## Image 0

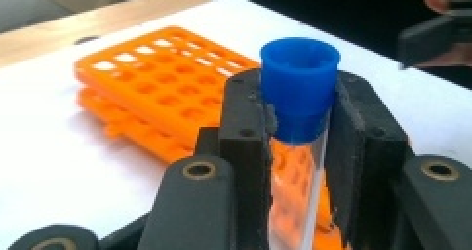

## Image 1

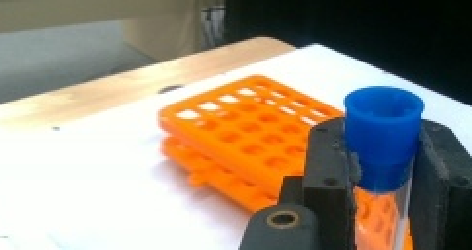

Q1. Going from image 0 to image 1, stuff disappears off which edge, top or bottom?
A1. bottom

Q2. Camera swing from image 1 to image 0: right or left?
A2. right

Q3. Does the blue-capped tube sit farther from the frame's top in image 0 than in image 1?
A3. no

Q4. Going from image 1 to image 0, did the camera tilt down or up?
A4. down

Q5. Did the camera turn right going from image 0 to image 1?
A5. no

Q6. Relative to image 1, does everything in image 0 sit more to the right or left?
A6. left

